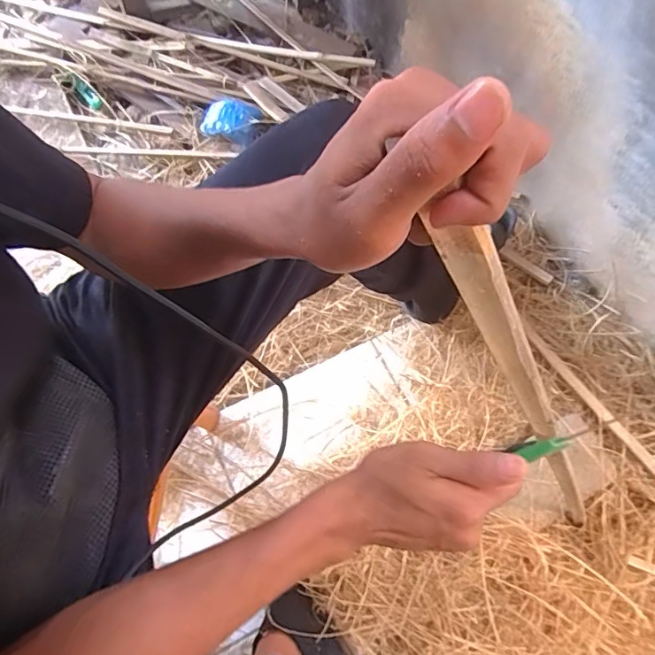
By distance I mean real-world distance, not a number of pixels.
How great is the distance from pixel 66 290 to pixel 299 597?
0.458m

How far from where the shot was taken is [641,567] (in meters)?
0.657

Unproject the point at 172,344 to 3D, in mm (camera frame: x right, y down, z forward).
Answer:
(-141, 16, 452)

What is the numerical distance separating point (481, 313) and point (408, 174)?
12.1cm

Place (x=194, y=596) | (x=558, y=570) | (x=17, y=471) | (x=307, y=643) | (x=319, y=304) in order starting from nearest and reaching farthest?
(x=194, y=596) < (x=17, y=471) < (x=307, y=643) < (x=558, y=570) < (x=319, y=304)

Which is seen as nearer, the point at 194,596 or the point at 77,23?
the point at 194,596

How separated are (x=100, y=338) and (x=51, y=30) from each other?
99.6 centimetres

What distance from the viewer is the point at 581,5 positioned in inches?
26.23

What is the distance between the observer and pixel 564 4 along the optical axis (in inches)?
27.00

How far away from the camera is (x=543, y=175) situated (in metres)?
0.858

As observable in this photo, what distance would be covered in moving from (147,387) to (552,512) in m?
0.577

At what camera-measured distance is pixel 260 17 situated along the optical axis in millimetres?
1117

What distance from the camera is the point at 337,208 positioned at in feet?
0.593

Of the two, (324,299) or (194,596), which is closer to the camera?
(194,596)

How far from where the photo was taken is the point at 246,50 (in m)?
1.110

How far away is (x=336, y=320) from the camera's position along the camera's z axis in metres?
0.876

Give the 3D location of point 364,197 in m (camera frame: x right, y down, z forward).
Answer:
(0.013, -0.045, 0.171)

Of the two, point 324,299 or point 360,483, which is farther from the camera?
point 324,299

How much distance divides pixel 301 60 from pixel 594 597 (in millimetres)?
1117

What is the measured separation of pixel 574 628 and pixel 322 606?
0.311m

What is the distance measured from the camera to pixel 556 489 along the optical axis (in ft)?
2.301

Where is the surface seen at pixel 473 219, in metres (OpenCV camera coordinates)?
(0.052, -0.038, 0.175)

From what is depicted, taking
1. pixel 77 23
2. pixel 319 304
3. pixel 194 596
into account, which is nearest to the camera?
pixel 194 596
